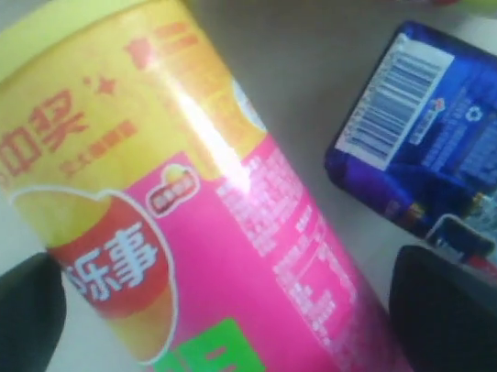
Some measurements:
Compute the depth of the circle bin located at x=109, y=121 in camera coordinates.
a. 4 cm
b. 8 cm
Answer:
b
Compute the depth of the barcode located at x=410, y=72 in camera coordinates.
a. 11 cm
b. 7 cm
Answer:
a
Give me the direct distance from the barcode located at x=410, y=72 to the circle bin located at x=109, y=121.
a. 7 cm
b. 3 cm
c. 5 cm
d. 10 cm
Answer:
a
